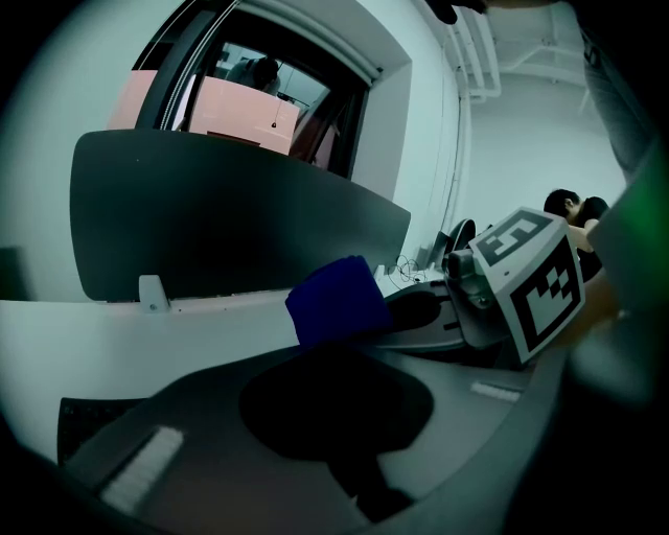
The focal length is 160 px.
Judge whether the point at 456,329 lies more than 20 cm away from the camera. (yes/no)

No

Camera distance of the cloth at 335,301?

13.1 cm

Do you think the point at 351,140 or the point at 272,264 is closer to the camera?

The point at 272,264

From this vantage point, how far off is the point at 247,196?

20.5 cm

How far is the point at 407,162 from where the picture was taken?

53.1 cm

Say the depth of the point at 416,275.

69.1 cm

